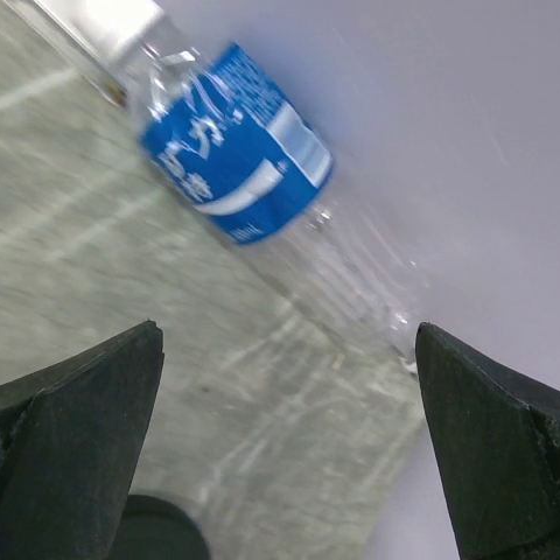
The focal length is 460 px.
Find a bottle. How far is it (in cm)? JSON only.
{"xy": [214, 121], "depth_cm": 17.9}
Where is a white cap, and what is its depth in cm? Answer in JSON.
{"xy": [110, 23], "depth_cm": 17.0}
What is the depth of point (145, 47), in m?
0.177
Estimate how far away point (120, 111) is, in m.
0.211
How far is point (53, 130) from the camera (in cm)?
19.5
